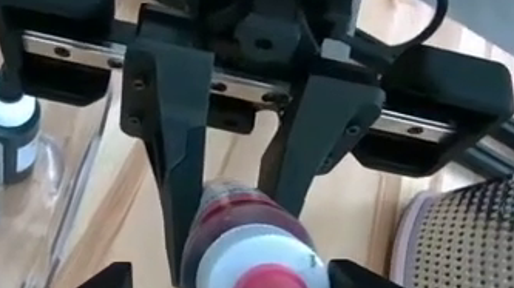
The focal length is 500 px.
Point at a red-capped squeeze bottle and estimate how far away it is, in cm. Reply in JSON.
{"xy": [255, 281], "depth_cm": 10.0}
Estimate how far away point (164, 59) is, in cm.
17.0
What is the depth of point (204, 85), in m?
0.171
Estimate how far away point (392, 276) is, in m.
0.404
